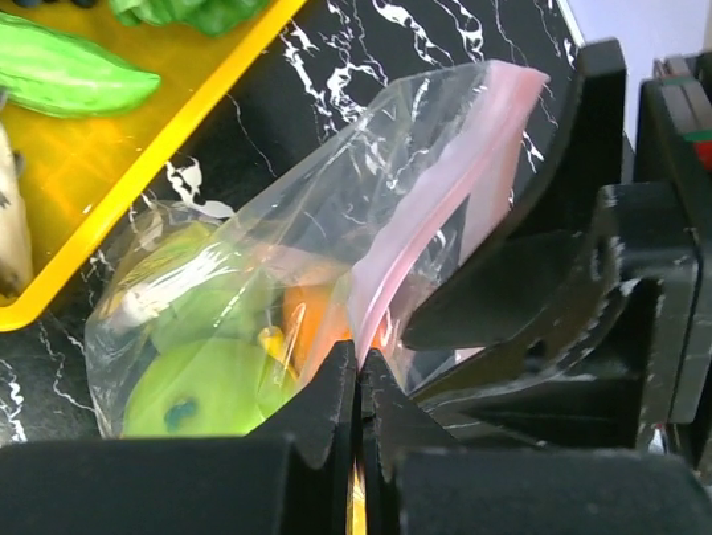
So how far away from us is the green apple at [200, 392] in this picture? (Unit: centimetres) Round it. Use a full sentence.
The z-distance from the camera to the green apple at [200, 392] is 21 centimetres.
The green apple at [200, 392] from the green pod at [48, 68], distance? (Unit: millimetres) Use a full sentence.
A string stretched from the green apple at [200, 392] to the green pod at [48, 68] would measure 199 millimetres.
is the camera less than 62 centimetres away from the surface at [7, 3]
yes
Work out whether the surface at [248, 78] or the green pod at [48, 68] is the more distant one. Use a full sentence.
Comparing how far the surface at [248, 78] and the green pod at [48, 68] are from the camera, the farther is the surface at [248, 78].
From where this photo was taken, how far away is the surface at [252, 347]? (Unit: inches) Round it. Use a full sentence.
The range from the camera to the surface at [252, 347] is 9 inches.
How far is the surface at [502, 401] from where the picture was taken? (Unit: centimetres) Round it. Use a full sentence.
The surface at [502, 401] sits 14 centimetres from the camera.
